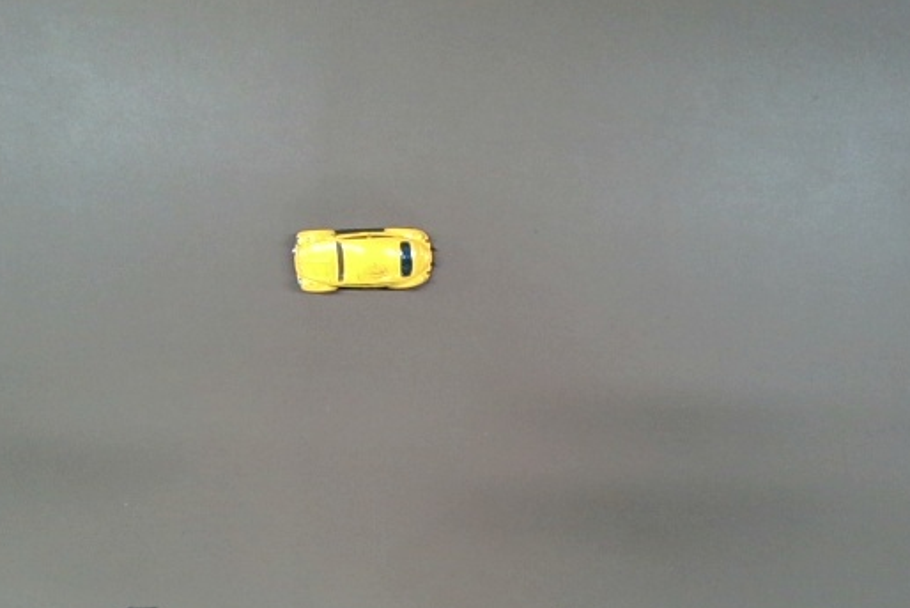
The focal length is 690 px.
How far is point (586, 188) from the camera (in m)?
0.541
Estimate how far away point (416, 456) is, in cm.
58.5
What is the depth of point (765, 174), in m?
0.540
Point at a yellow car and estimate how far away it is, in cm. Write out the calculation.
Pixel: (392, 259)
Opposite edges: (294, 260), (432, 260)
Size in pixels = 432 − 294 = 138 px
Real size ≈ 10.6 cm
Depth = focal length × real size / size in pixels = 690 × 10.6 / 138 = 53.0 cm
